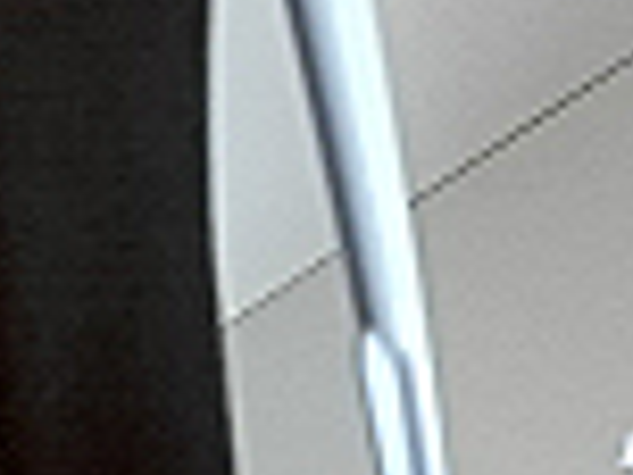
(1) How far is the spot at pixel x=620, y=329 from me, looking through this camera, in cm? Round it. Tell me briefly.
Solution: Approximately 35 centimeters.
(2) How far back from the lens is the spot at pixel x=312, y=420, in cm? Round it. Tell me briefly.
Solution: That's 35 centimeters.
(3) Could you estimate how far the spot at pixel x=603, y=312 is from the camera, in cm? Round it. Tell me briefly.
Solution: Somewhere near 35 centimeters.
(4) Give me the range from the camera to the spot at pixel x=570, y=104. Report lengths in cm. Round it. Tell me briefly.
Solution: 40 centimeters from the camera.
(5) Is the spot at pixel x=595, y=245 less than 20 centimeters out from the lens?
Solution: No
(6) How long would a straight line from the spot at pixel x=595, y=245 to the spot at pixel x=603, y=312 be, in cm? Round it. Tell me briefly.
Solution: My estimate is 3 centimeters.
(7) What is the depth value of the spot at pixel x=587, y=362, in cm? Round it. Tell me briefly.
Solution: It's about 34 centimeters away.
